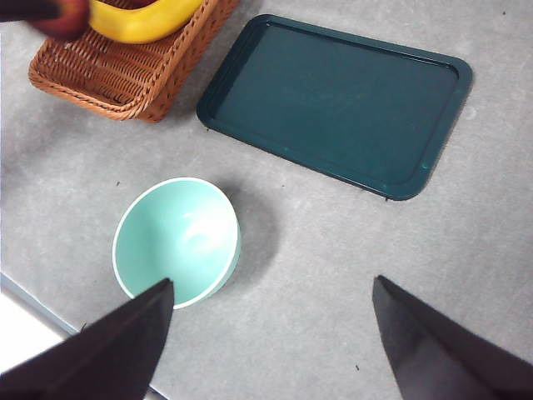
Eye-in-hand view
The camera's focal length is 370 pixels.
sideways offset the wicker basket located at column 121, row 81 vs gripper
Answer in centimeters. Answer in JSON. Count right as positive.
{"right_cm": -19.4}
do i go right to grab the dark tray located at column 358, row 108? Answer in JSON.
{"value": true}
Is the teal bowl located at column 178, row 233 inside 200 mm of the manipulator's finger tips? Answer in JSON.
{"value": false}
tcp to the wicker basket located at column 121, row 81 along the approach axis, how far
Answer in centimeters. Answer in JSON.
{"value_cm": 39.9}
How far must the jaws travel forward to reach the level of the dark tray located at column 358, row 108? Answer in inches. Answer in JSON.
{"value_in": 11.7}
